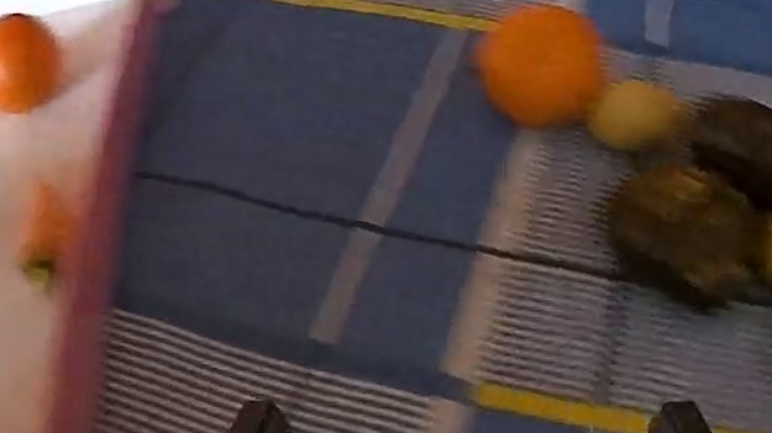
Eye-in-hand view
Prompt: State which way the tangerine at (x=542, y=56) must move sideways for it to be horizontally centred in the photo.
Response: Left.

Prompt: Can you confirm whether the tangerine is narrower than 30 mm? Write 1 for yes and 0 for no.
Response: 0

